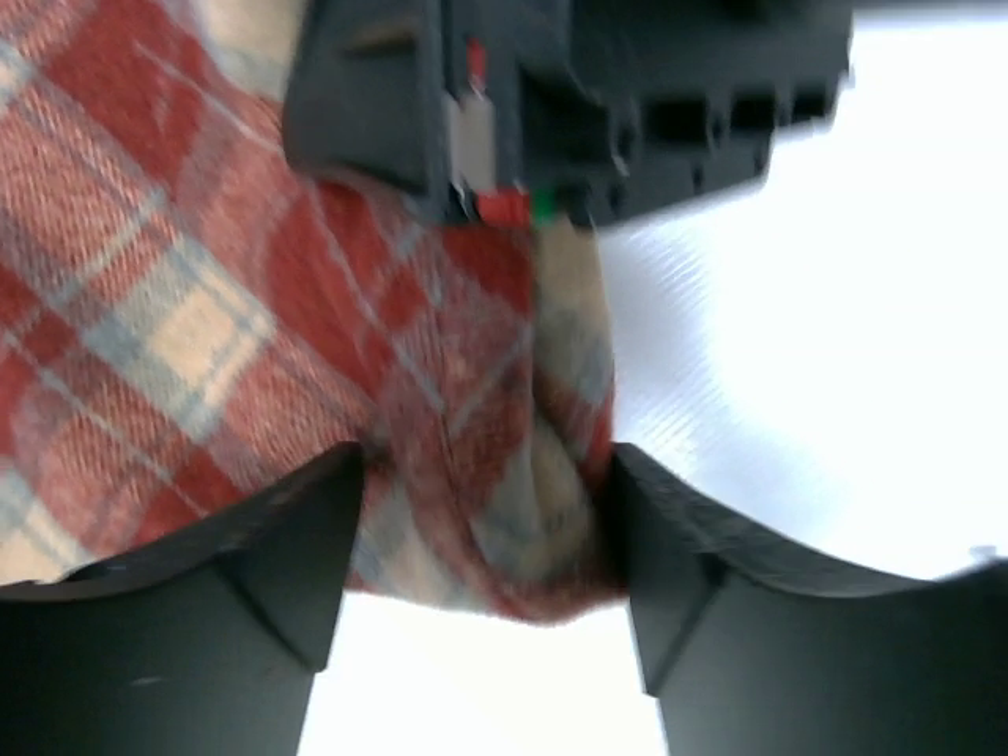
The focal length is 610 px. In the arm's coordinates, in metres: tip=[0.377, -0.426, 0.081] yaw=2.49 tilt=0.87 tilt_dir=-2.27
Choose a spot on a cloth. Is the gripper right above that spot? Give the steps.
Cloth: pixel (218, 315)
Where the gripper would land: (485, 455)
Gap right in the image ~ -0.073 m
Gap up in the image ~ 0.038 m
Image right, in the arm's axes = (cos(yaw), sin(yaw)) = (cos(2.49), sin(2.49)) = (-0.795, 0.606)
Image up, in the arm's axes = (-sin(yaw), cos(yaw)) = (-0.606, -0.795)
Move = gap right * image right + gap up * image up = -0.073 * (-0.795, 0.606) + 0.038 * (-0.606, -0.795) = (0.035, -0.074) m
New position = tip + move = (0.377, -0.426) + (0.035, -0.074) = (0.412, -0.500) m
Distance to move = sqrt(0.035**2 + (-0.074)**2) = 0.082 m
Lined up (within 0.02 m)? 0.082 >= 0.02, so no
